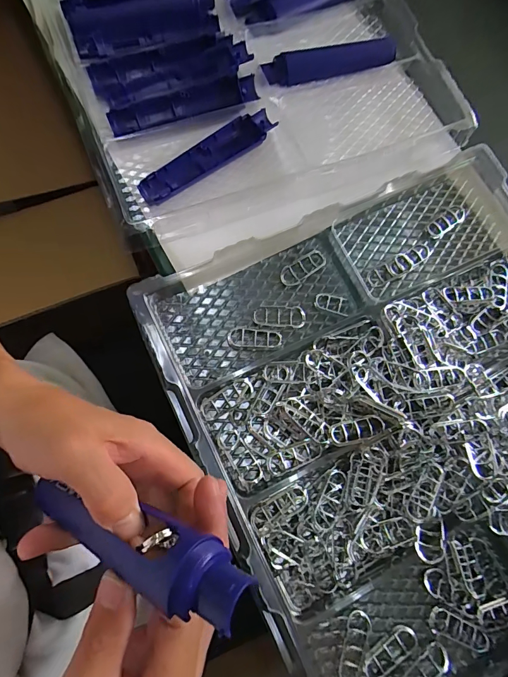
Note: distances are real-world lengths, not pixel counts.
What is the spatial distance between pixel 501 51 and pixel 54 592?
1448mm

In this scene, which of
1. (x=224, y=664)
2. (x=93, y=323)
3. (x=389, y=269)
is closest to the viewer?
(x=389, y=269)

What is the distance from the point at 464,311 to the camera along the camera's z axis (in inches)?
15.91

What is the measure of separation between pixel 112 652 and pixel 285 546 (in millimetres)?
172

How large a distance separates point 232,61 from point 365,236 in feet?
0.82

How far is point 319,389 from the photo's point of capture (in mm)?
362

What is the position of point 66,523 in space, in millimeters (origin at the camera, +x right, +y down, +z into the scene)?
(-115, 114, 233)

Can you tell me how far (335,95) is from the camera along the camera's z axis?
46.7 centimetres

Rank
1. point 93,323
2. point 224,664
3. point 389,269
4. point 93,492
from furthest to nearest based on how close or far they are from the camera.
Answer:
point 224,664 > point 93,323 > point 389,269 > point 93,492

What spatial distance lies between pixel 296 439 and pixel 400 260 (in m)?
0.23

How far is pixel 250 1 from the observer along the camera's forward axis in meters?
0.49

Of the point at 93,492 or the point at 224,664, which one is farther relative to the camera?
the point at 224,664

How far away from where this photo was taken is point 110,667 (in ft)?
0.61

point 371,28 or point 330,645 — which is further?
point 371,28

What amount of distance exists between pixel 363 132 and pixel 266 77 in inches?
5.36

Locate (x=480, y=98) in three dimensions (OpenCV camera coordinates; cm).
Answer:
(64.5, -68.5, 107.9)

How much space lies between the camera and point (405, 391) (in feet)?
1.15

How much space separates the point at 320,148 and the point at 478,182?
0.20 m

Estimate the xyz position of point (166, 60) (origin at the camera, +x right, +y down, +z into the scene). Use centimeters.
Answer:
(-10.0, -31.8, 43.3)

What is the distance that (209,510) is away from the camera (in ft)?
0.73

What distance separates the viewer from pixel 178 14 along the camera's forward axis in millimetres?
453

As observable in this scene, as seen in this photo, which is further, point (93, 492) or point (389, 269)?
point (389, 269)

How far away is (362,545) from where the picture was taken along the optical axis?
33.1 cm
